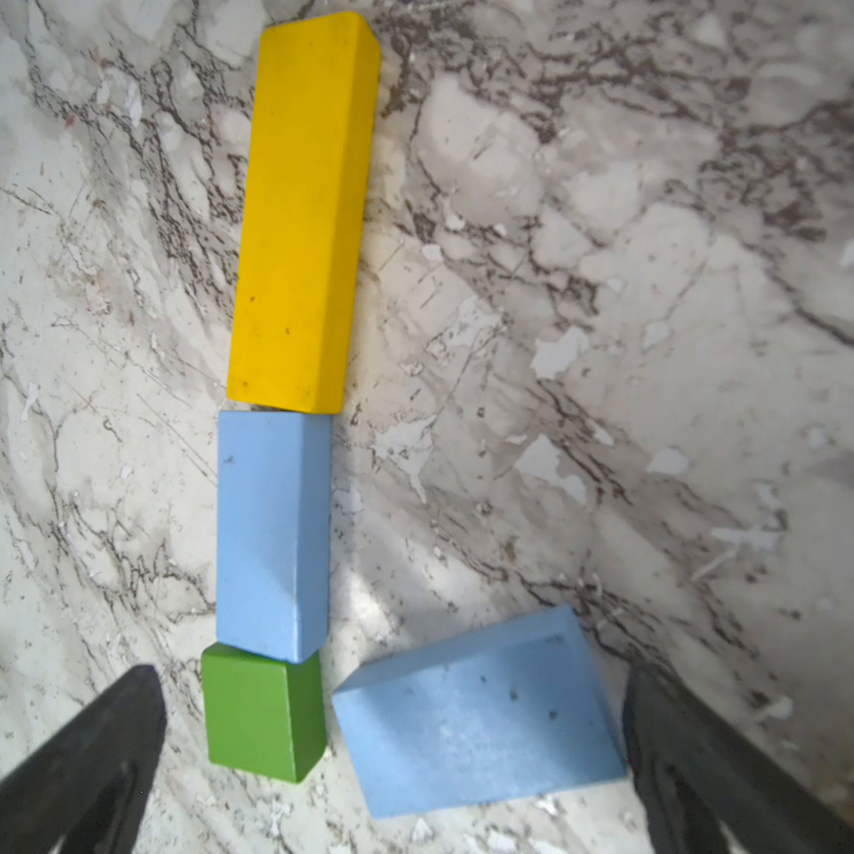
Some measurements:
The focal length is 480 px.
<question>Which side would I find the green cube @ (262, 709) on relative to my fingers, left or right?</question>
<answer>left</answer>
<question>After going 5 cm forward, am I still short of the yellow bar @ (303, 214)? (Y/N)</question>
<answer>Y</answer>
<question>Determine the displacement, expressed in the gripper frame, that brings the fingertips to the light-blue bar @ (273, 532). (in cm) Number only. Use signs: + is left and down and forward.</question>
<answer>(3, -1, 4)</answer>
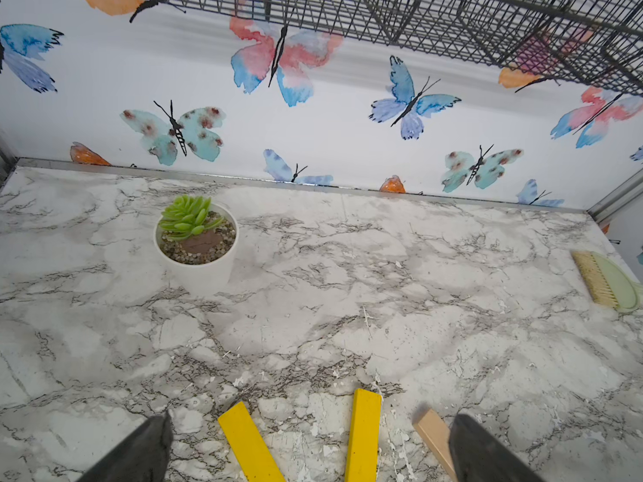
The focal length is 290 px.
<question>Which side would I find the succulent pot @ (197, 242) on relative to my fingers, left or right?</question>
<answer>left</answer>
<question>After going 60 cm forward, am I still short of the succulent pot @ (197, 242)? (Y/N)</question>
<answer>N</answer>
